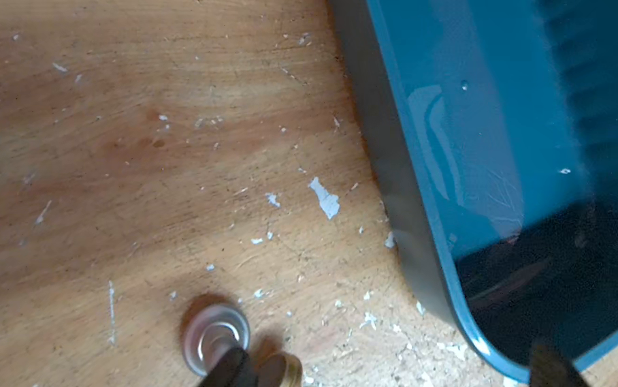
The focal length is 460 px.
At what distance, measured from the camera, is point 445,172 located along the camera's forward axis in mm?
242

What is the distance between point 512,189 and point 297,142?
5.08 inches

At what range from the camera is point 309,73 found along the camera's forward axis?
22.5 centimetres

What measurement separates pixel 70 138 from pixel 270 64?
0.281ft

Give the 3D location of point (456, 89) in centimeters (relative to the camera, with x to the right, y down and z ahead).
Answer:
(8.4, -5.5, 24.6)

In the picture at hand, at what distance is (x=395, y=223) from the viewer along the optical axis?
212 mm

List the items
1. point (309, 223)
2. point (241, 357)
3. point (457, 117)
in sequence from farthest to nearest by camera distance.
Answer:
point (457, 117), point (309, 223), point (241, 357)

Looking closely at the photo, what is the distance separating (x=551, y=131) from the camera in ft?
0.867

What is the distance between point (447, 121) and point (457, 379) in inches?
4.89

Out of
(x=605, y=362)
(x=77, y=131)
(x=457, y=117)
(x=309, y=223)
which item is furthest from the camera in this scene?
(x=605, y=362)

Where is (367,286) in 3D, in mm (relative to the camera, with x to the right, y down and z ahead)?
(30, 40, 230)

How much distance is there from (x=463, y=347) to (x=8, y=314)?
195 millimetres

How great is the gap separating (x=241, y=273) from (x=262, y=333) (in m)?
0.026

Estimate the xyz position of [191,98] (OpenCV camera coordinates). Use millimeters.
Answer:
(-50, -41, 210)

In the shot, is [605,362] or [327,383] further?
[605,362]

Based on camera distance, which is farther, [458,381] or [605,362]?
[605,362]

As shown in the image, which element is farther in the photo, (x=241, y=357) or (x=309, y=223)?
(x=309, y=223)

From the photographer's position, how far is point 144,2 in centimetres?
20.5

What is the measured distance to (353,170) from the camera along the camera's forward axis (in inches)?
9.05

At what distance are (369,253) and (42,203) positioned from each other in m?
0.137

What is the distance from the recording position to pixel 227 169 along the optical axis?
0.699ft

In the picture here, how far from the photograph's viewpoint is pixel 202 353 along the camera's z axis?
7.80 inches

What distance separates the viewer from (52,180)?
196mm
